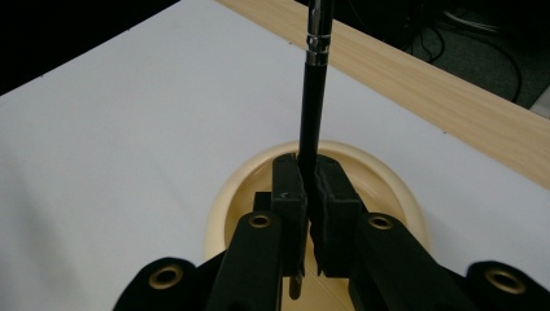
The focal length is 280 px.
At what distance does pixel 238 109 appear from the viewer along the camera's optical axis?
0.948ft

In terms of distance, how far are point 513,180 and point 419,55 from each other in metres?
1.272

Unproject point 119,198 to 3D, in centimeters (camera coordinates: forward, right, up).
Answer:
(25.3, -13.9, -3.8)

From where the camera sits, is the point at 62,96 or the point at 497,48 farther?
the point at 497,48

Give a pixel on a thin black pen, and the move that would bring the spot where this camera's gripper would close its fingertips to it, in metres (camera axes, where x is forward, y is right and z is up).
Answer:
[313,91], offset (-0.030, 0.003, 0.027)

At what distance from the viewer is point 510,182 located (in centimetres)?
22.3

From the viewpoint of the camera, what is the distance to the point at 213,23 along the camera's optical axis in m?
0.375

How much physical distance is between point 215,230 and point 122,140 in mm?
212

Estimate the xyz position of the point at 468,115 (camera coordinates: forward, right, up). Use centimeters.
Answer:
(26.5, 18.5, 3.8)

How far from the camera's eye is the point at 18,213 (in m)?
0.259

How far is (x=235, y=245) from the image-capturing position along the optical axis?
0.062 meters

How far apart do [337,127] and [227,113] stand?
0.365 feet

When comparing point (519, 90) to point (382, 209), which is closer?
point (382, 209)

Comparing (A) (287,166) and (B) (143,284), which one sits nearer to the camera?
(B) (143,284)

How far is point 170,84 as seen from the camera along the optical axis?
0.323 meters

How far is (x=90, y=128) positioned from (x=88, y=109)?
0.032 metres

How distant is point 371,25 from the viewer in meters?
1.211

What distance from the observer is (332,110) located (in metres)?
0.271
